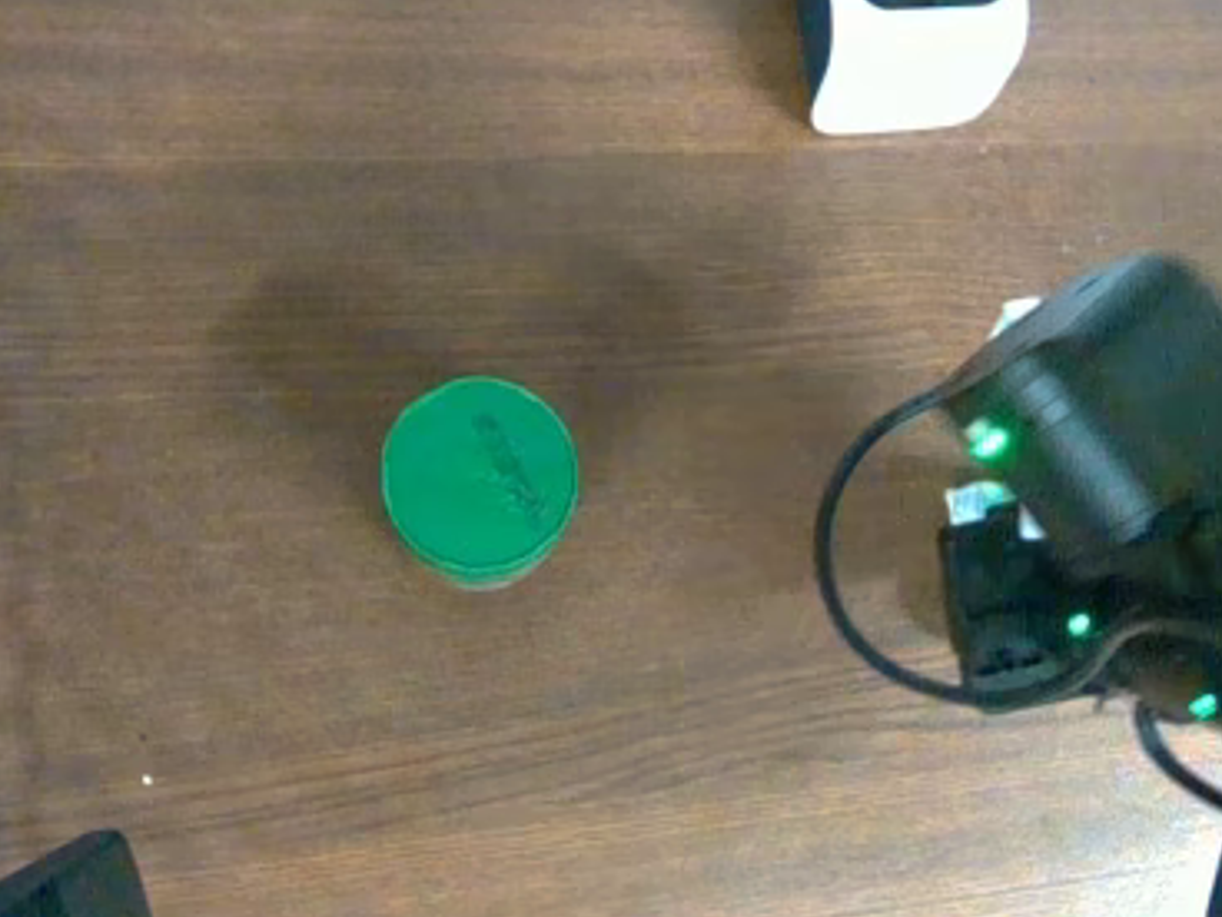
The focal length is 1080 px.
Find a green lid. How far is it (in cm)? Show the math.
Position in the image: (479, 470)
Endpoints: (479, 380), (479, 586)
Apparent size = 586 - 380 = 206 px
Real size ~ 7.0 cm
Distance from the camera = focal length * real size / apparent size = 1080 * 7.0 / 206 = 36.7 cm
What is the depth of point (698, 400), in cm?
46.9
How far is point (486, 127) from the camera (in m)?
0.469
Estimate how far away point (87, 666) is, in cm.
40.3
